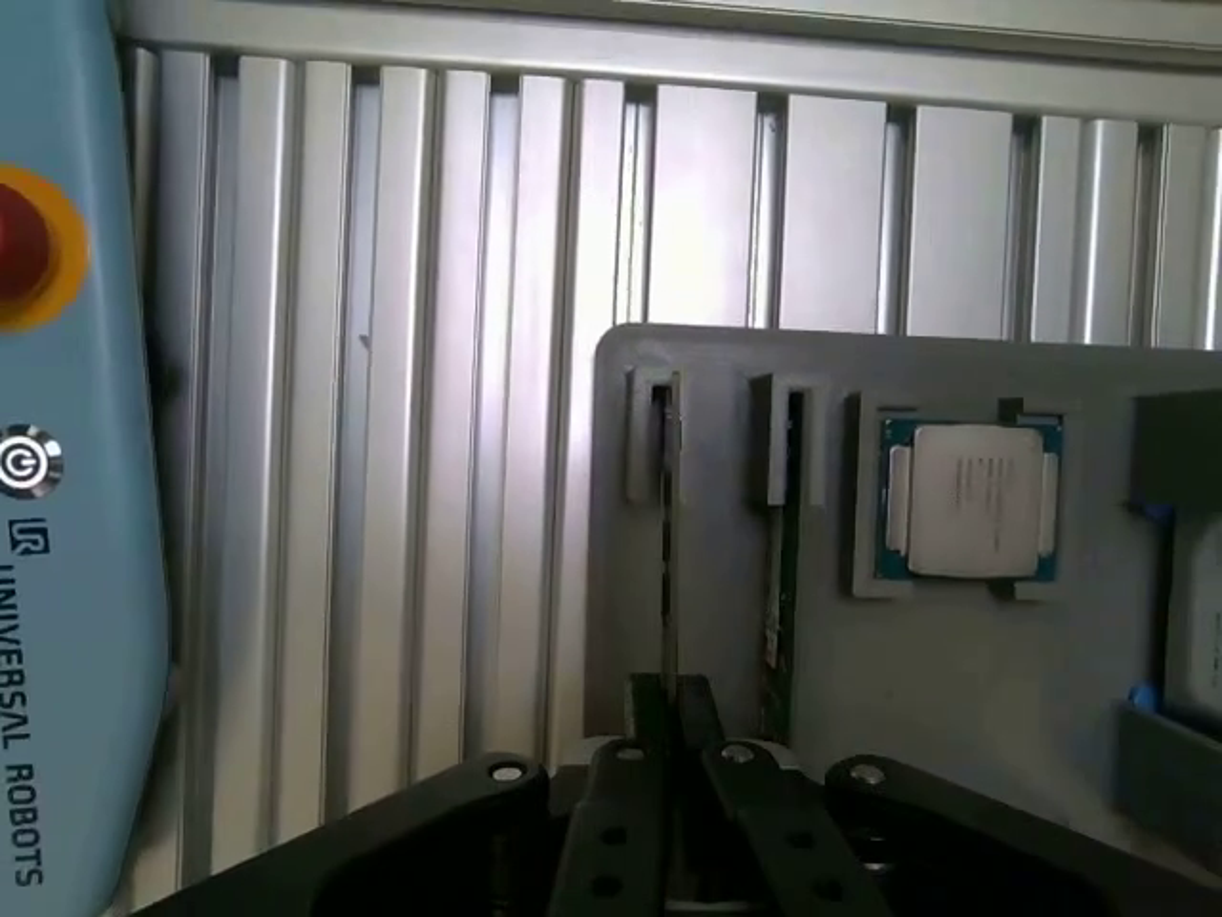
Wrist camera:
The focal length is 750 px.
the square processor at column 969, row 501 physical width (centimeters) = 5
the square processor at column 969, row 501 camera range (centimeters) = 21
